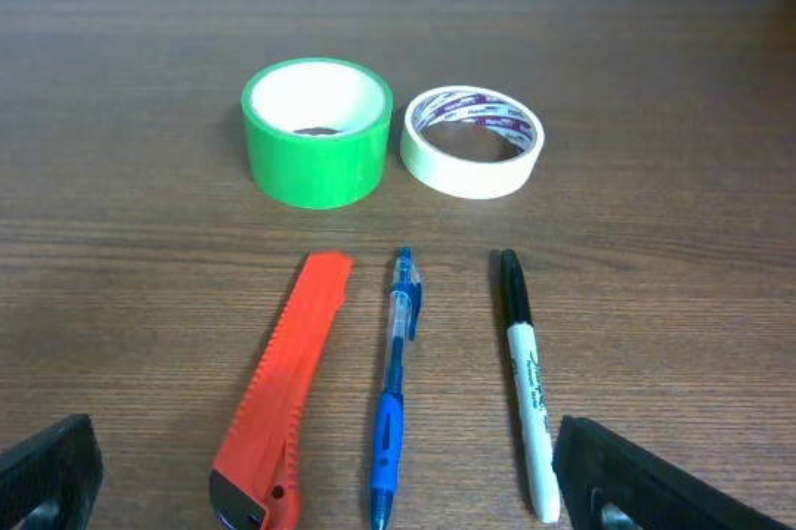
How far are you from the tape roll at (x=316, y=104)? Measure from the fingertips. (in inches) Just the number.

10.8

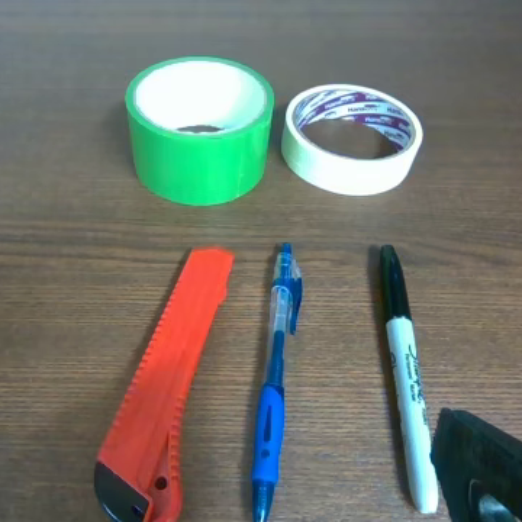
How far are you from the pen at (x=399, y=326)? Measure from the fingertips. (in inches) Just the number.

6.4

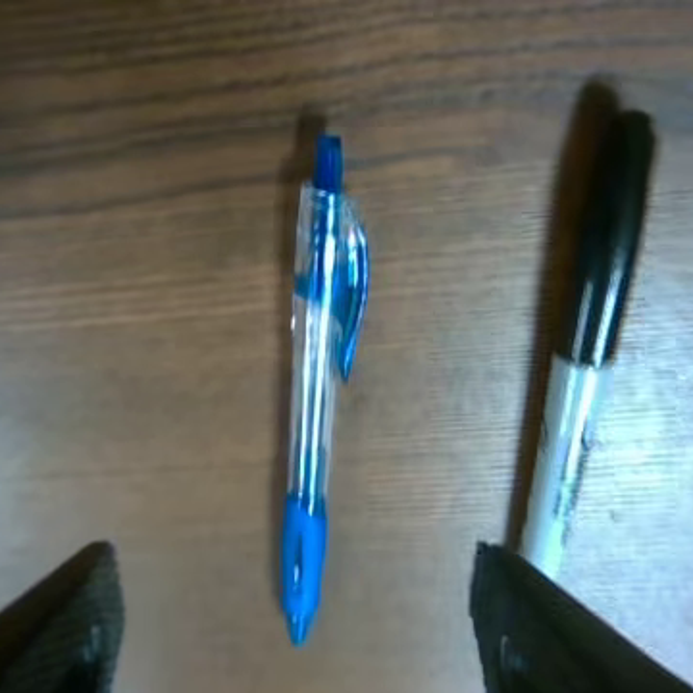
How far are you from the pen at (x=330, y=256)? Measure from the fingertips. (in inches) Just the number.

2.6

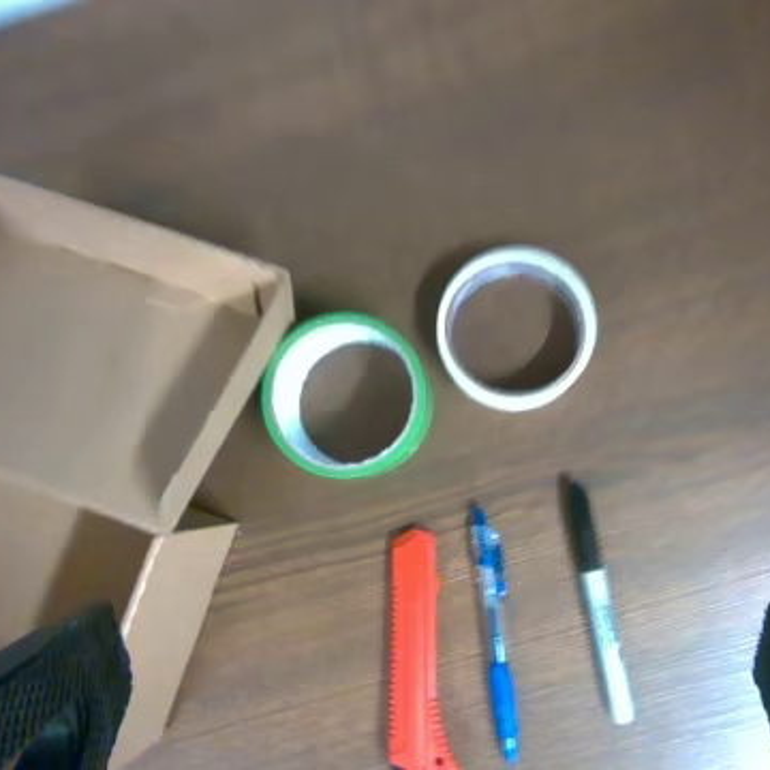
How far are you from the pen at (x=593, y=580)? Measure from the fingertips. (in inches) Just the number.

12.6

